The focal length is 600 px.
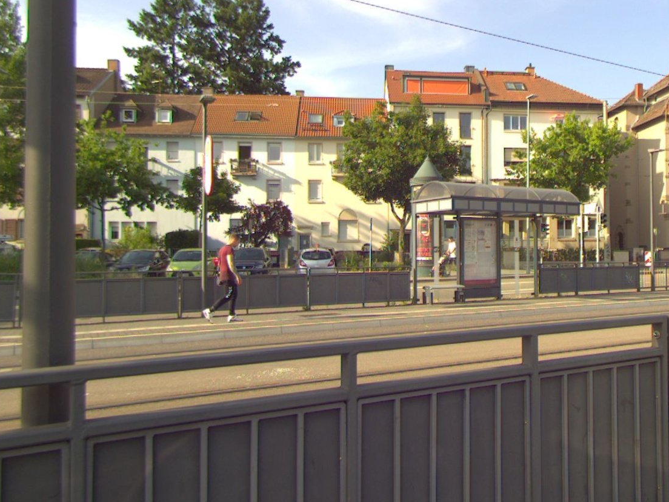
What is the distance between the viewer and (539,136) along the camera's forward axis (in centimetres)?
3921

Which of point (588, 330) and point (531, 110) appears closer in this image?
point (588, 330)

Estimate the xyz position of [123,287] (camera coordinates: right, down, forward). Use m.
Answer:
(-4.20, 0.70, 12.80)

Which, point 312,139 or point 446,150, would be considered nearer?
point 446,150

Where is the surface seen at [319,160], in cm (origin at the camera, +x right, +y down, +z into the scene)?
(-113, -706, 4869)

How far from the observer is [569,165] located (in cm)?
3766

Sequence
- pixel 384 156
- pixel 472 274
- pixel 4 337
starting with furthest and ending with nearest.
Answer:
pixel 384 156 > pixel 472 274 > pixel 4 337

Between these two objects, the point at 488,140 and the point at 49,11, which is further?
the point at 488,140

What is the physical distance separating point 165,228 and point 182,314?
31.8 m

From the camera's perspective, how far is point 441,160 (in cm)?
3806

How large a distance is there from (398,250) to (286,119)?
1651cm

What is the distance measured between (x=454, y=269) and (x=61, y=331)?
9531 mm

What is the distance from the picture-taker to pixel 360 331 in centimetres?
1060

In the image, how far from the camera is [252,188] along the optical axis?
4883cm

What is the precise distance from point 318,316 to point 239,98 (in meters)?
43.7

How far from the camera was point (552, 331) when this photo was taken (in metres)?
10.0

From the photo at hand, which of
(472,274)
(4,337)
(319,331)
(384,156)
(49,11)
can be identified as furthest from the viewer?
(384,156)

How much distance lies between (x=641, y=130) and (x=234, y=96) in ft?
120

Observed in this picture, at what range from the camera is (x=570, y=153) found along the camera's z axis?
35607 mm

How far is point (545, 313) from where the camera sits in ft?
41.9

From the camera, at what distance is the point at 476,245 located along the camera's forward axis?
16.2 meters

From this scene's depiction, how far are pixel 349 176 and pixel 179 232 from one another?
12916mm

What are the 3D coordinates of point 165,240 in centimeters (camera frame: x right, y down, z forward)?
(-1139, -73, 4291)
